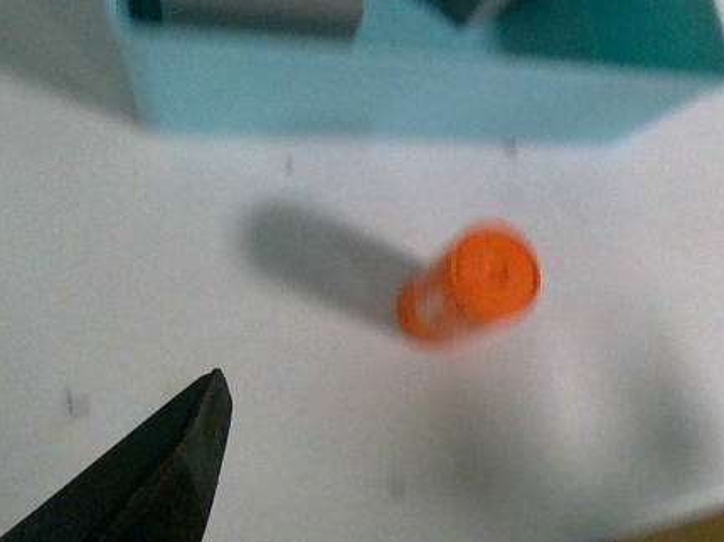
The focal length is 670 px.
1. narrower than 0.025 m, the orange cylinder? Return JSON.
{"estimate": false}
2. Where along the depth axis is the orange cylinder, counting from the camera, in m? Return JSON.
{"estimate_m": 0.262}
